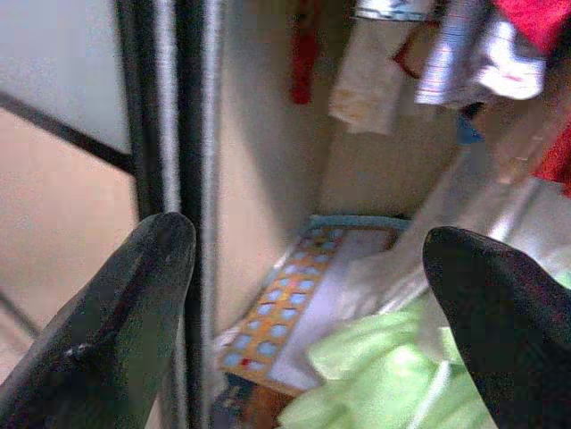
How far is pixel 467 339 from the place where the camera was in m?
0.08

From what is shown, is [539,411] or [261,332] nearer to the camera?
[539,411]

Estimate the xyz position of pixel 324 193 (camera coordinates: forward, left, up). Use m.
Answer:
(0.878, -0.085, 0.050)

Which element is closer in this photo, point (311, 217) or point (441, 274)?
point (441, 274)

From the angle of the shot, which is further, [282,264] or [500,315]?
[282,264]

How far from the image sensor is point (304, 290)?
0.71 meters

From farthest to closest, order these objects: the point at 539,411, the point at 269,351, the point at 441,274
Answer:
the point at 269,351
the point at 441,274
the point at 539,411

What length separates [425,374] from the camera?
338 mm

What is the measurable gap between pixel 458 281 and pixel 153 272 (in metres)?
0.07

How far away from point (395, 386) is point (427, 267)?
292 mm

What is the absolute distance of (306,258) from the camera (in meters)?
0.80

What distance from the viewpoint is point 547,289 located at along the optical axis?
0.07m

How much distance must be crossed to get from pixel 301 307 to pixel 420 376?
34.3cm

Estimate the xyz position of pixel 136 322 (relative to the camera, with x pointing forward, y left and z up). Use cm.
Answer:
(6.4, 2.7, -1.9)

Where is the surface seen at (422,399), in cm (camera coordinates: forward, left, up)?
(33.5, -12.4, -17.2)

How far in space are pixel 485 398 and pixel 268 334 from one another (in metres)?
0.58

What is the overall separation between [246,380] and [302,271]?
262mm

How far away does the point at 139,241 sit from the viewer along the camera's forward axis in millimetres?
78

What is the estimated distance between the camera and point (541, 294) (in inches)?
2.50

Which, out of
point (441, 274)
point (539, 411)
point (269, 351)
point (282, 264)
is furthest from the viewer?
point (282, 264)

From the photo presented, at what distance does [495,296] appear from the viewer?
0.07 metres

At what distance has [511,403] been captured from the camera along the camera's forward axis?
6.8 cm
